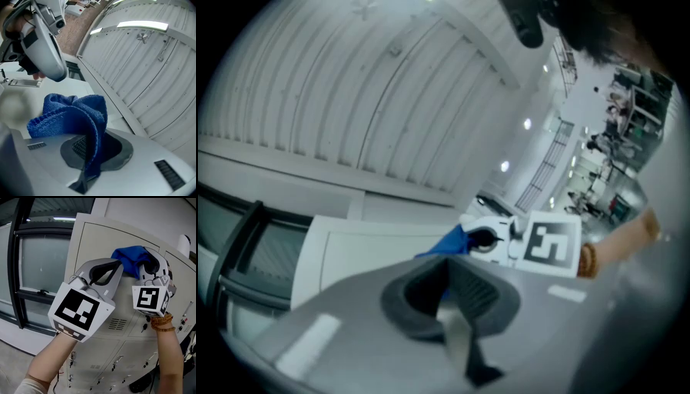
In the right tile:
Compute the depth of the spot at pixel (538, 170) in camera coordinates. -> The spot at pixel (538, 170) sits about 215.6 inches away.
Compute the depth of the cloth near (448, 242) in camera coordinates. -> The cloth near (448, 242) sits about 6.1 inches away.
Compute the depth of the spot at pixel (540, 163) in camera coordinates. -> The spot at pixel (540, 163) sits about 210.8 inches away.
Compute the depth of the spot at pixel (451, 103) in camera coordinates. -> The spot at pixel (451, 103) sits about 41.3 inches away.
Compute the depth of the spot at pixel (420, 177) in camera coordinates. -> The spot at pixel (420, 177) sits about 54.1 inches away.
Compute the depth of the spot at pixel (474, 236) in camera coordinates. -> The spot at pixel (474, 236) sits about 7.7 inches away.
